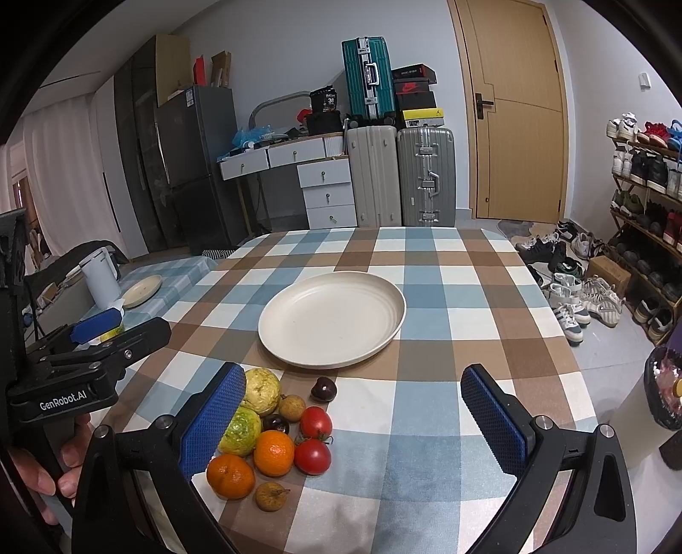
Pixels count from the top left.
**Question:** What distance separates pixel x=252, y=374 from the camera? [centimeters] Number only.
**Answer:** 25.7

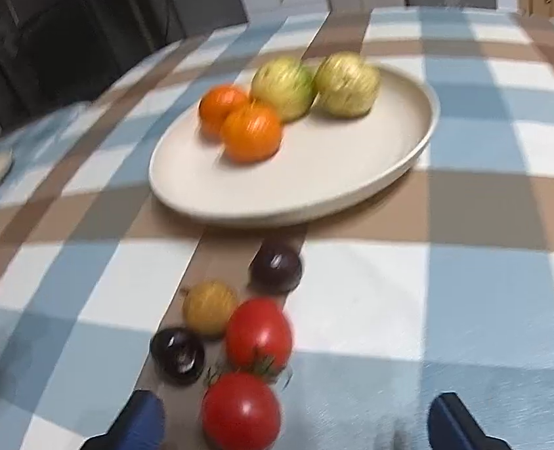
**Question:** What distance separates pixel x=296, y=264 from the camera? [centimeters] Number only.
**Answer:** 19.7

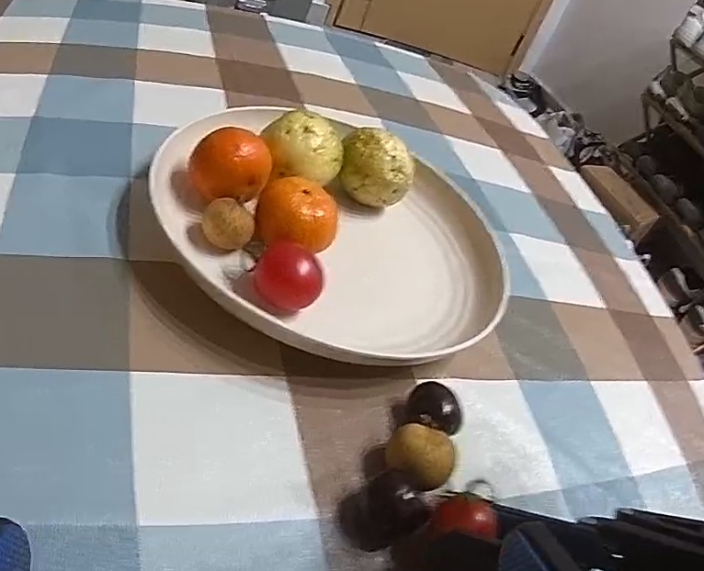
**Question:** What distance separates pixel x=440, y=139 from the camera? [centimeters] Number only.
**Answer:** 54.1

